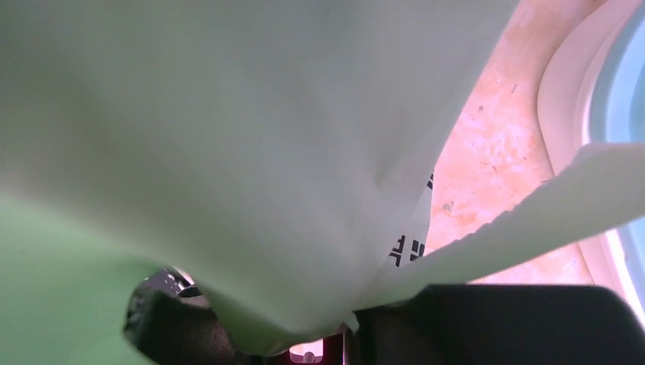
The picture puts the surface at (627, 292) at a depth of twenty-five centimetres.
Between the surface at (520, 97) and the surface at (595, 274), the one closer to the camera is the surface at (520, 97).
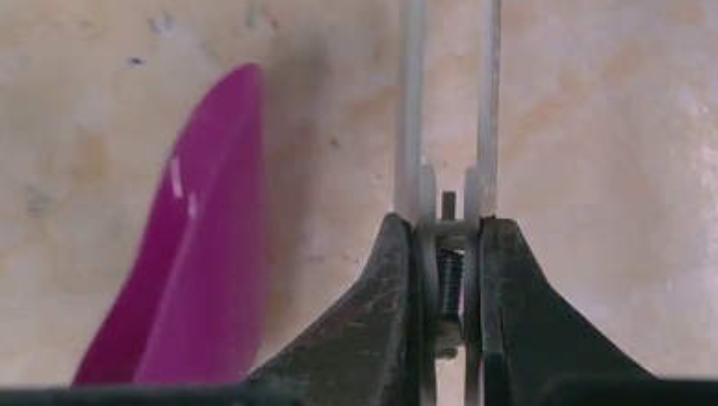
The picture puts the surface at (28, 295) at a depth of thirty-one centimetres.
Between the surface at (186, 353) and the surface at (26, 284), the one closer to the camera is the surface at (186, 353).
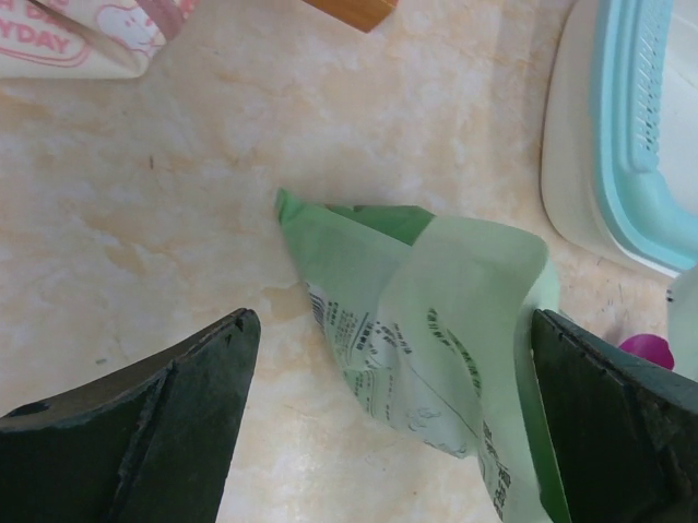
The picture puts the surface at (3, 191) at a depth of twenty-nine centimetres.
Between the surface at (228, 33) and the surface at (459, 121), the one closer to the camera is the surface at (228, 33).
